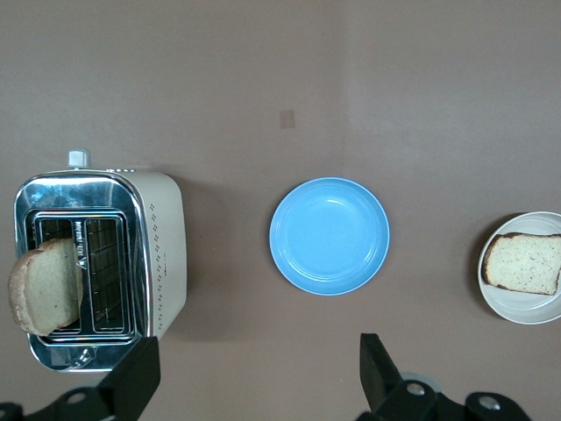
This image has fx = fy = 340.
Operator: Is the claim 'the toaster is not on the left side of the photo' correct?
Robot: no
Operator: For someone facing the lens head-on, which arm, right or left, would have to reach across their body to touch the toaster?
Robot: left
